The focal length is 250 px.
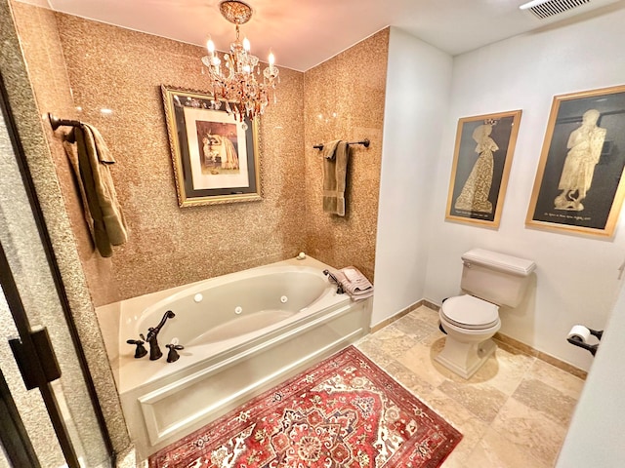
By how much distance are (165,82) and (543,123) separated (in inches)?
104

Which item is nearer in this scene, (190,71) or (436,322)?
(190,71)

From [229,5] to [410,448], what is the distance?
2.60 meters

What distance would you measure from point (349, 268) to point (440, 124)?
147 cm

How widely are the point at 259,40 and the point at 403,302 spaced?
249 cm

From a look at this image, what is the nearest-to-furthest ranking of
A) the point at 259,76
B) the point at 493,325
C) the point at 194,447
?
1. the point at 194,447
2. the point at 493,325
3. the point at 259,76

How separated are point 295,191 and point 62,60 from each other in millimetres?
1812

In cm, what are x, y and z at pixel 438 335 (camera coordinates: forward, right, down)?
(217, 110, 89)

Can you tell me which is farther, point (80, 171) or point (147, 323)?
point (147, 323)

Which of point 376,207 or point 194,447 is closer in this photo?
point 194,447

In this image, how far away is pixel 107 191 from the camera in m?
1.28

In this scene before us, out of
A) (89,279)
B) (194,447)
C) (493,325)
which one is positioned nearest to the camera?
(89,279)

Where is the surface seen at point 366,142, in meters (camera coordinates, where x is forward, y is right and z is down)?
(1.89, 0.41, -0.69)

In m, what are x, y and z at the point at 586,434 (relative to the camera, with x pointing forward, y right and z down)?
(0.58, 0.64, 0.47)

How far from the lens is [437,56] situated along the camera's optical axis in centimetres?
192

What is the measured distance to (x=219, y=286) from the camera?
217cm

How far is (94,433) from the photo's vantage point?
1077 mm

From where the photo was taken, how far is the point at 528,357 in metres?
1.94

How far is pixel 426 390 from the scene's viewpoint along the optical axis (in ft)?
5.44

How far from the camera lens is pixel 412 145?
6.53 feet

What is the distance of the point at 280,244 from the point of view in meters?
2.66

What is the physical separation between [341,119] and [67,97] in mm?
1758

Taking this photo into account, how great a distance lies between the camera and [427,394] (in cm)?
163
